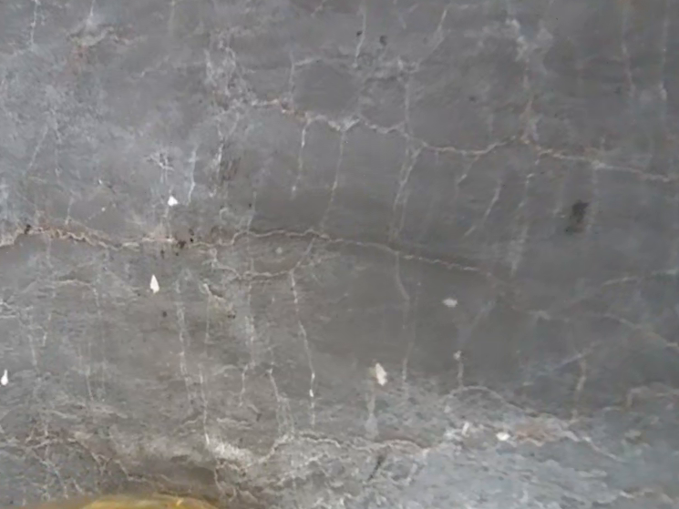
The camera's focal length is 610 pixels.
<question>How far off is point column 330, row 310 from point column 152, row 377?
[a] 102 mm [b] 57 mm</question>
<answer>[b]</answer>
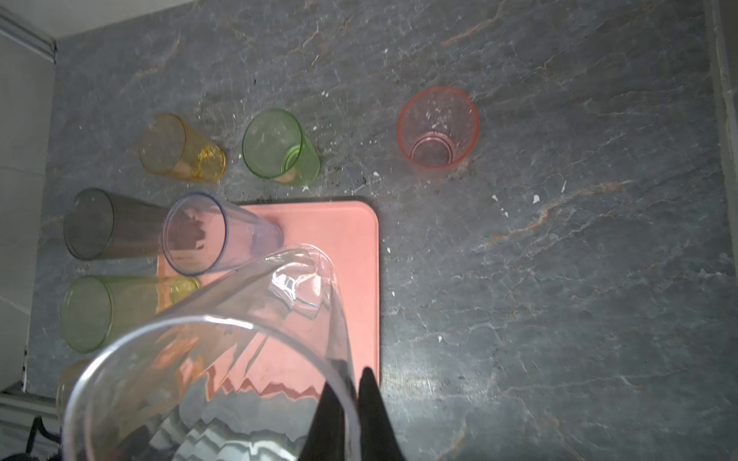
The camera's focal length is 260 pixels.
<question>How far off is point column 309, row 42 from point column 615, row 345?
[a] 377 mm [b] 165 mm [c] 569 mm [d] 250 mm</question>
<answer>[c]</answer>
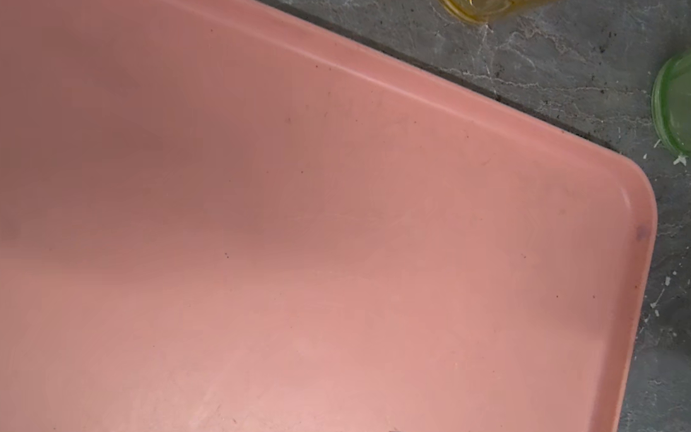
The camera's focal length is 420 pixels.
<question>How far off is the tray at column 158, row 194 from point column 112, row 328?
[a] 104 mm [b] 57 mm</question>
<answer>[b]</answer>
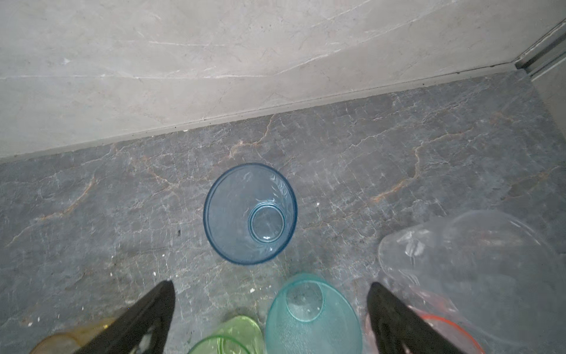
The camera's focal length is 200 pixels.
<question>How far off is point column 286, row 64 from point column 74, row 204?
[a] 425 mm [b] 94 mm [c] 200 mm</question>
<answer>[a]</answer>
